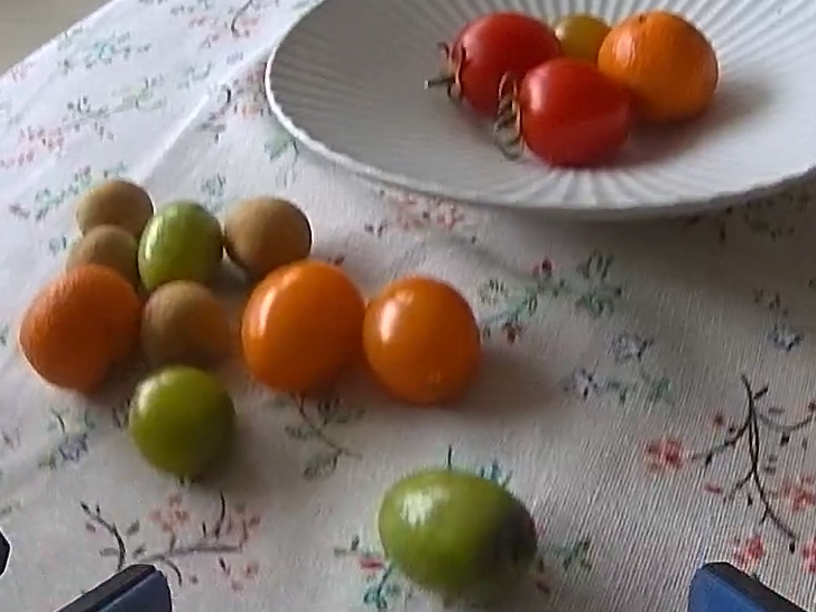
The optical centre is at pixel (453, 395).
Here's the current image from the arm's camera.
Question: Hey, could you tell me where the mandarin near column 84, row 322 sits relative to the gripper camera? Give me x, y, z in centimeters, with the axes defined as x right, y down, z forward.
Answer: (-9.3, -1.5, 21.2)

